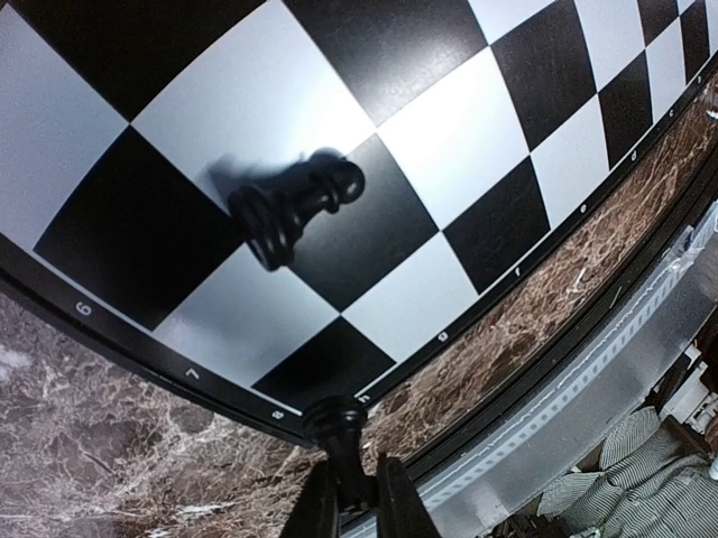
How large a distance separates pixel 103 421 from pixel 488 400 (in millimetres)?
186

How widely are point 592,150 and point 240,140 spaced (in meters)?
0.100

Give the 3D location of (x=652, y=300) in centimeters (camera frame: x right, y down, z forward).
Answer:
(23.4, 2.3, 23.3)

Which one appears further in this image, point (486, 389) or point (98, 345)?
point (486, 389)

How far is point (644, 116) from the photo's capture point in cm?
9.8

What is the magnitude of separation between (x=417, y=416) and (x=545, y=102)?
0.147 meters

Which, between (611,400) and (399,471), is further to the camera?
(611,400)

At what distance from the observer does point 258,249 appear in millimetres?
64

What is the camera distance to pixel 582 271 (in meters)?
0.164

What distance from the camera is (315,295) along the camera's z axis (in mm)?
87

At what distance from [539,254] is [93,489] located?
197mm

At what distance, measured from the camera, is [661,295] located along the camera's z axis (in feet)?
0.783

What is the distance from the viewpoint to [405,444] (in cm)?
18.9

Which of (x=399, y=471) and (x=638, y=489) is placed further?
(x=638, y=489)

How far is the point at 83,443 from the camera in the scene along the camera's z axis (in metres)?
0.106

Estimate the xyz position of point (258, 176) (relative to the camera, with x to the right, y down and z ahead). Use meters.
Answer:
(-0.016, -0.017, 0.067)

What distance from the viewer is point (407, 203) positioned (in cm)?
8.3

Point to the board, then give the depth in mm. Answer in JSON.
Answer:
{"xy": [438, 135], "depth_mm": 76}
